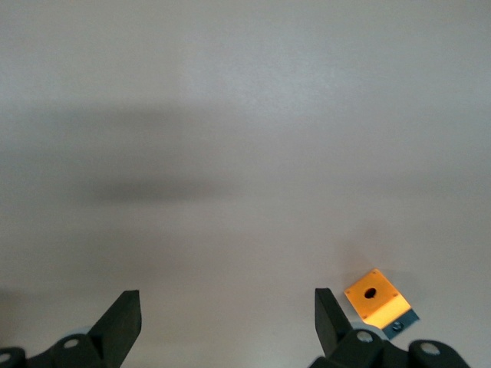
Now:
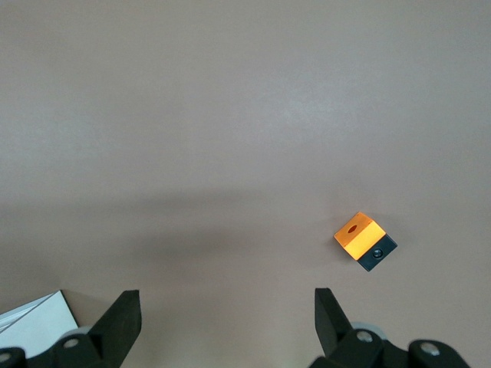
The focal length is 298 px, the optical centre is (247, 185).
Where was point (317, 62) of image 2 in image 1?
[358, 94]
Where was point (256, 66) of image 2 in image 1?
[282, 89]
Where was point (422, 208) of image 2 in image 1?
[440, 266]
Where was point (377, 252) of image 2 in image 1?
[396, 324]
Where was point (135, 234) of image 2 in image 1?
[105, 287]
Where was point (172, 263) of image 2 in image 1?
[152, 318]
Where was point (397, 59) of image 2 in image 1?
[450, 101]
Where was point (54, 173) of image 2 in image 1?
out of view
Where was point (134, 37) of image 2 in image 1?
[110, 25]
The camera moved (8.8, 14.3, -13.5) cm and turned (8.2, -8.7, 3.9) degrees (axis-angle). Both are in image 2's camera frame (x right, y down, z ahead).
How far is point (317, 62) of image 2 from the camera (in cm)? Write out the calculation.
In image 1: (358, 94)
Lens distortion: small
Without the rotation = (358, 94) rotated by (-8.2, 8.7, -3.9) degrees = (402, 125)
Disparity in x = 402 − 317 = 85 px
Pixels from centre = 402 − 247 = 155 px
Depth = (focal length × move right − pixels from centre × move ahead) ÷ disparity = (298 × 8.8 − 155 × (-13.5)) ÷ 85 = (2622.4 − (-2092.5)) ÷ 85 = 4714.9 ÷ 85 = 55.5 cm
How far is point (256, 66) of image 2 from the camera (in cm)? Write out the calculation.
In image 1: (282, 89)
Lens distortion: small
Without the rotation = (282, 89) rotated by (-8.2, 8.7, -3.9) degrees = (322, 129)
Disparity in x = 322 − 256 = 66 px
Pixels from centre = 322 − 247 = 75 px
Depth = (focal length × move right − pixels from centre × move ahead) ÷ disparity = (298 × 8.8 − 75 × (-13.5)) ÷ 66 = (2622.4 − (-1012.5)) ÷ 66 = 3634.9 ÷ 66 = 55.1 cm
